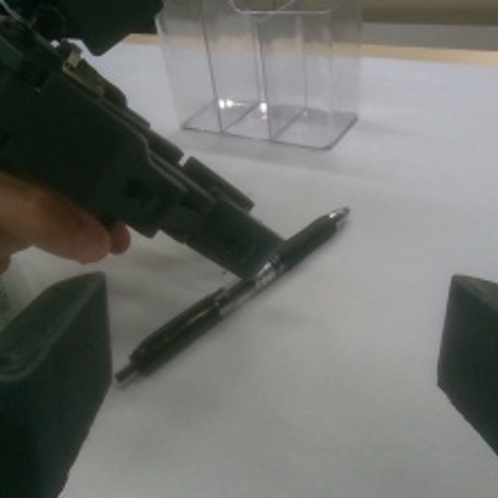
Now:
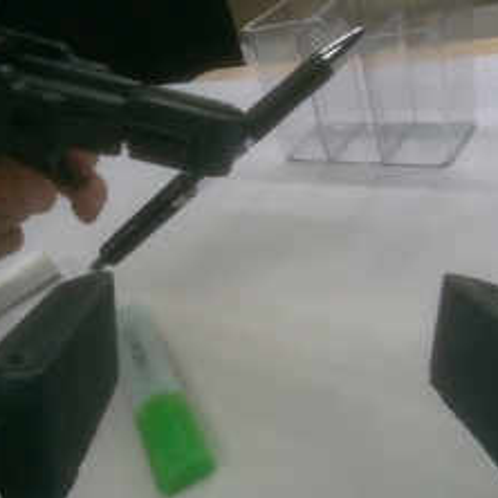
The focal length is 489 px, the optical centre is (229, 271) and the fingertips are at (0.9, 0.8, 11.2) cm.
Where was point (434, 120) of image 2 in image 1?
[320, 107]
